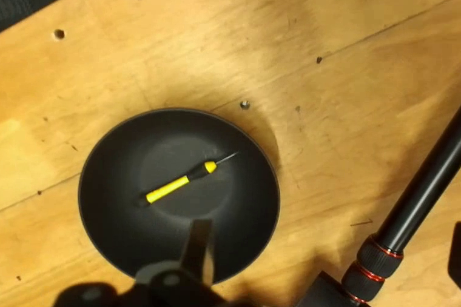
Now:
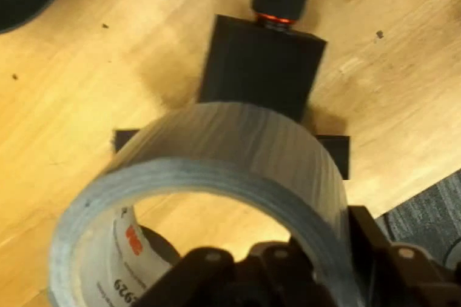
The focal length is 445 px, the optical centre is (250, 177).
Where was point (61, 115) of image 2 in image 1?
out of view
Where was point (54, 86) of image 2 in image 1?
hidden
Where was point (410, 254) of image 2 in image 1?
on the gripper
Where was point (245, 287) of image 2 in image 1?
on the gripper
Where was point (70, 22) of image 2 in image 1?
hidden
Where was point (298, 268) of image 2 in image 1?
on the gripper
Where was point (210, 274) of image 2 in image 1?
on the gripper
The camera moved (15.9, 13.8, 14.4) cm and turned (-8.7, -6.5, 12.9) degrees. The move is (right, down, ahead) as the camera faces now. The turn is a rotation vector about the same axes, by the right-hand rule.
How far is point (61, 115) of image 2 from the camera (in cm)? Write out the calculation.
Same point in image 1: out of view, so can't triangulate
Depth by eye: about 39.0 cm
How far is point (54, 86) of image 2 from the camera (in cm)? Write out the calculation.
Same point in image 1: hidden, so can't triangulate
Depth by eye: about 37.6 cm
